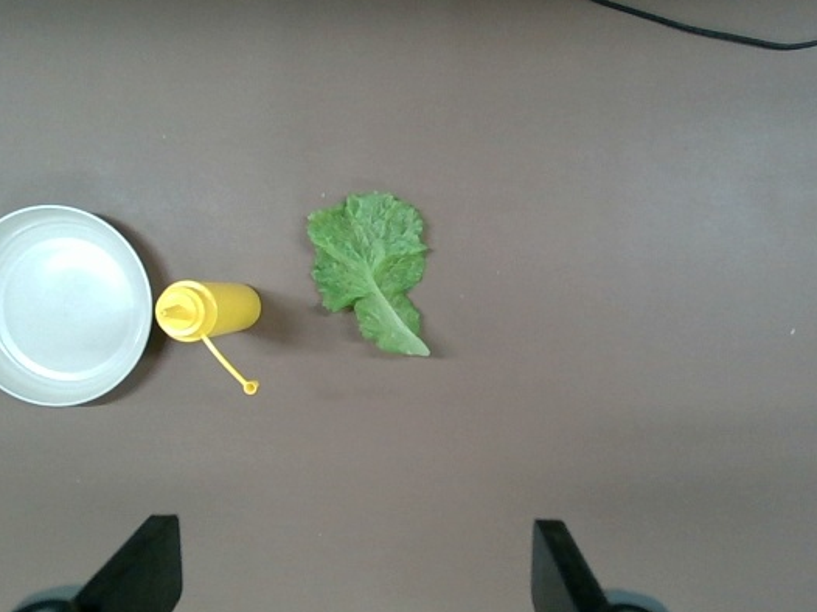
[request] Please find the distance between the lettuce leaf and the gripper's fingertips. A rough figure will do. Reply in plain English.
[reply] Distance from the fingertips to the lettuce leaf: 43 cm.
